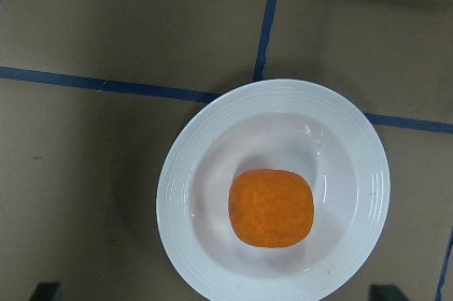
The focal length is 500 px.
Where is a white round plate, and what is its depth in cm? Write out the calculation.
Location: (292, 125)
Endpoints: (157, 196), (388, 196)
Span in the image = 388 - 157 = 231 px
Physical span ≈ 22.3 cm
Distance = focal length · physical span / span in the image = 500 · 22.3 / 231 = 48.3 cm
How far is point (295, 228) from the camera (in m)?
0.426
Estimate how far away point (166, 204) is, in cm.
44.3
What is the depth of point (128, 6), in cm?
43.8
